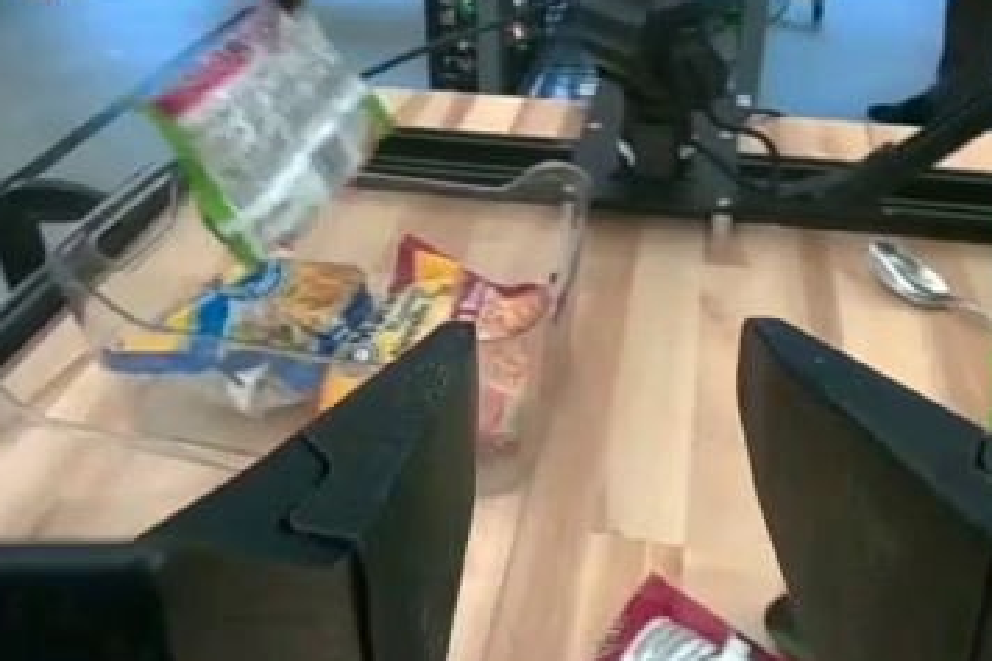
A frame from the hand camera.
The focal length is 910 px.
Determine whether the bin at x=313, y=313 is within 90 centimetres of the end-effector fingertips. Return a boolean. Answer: True
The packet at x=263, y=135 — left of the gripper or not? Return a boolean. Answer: True
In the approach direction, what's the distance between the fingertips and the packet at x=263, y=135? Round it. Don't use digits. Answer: Thirty-three centimetres
